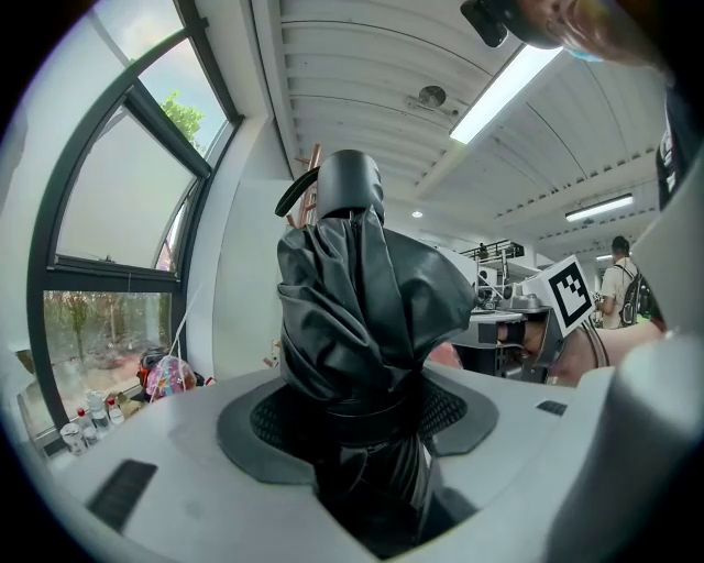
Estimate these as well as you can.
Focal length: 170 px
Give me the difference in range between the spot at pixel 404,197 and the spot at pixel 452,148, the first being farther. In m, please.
0.982 metres
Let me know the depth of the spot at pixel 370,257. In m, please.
0.075 metres
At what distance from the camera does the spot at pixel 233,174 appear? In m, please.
0.938 metres
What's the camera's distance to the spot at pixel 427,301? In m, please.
0.070 metres
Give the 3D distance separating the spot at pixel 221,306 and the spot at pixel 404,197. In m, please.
2.672 metres
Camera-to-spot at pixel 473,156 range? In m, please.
1.483 metres
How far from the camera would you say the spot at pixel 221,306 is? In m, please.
0.897 metres
